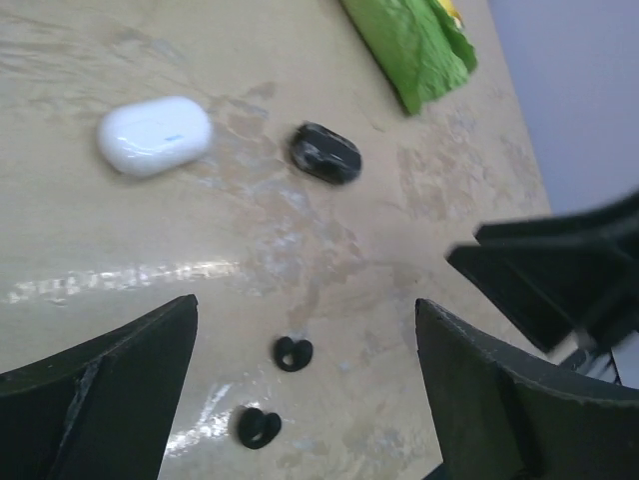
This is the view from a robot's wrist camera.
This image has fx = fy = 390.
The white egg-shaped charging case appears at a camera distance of 212 mm.
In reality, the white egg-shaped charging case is 39 mm wide.
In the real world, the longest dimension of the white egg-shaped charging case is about 66 mm.
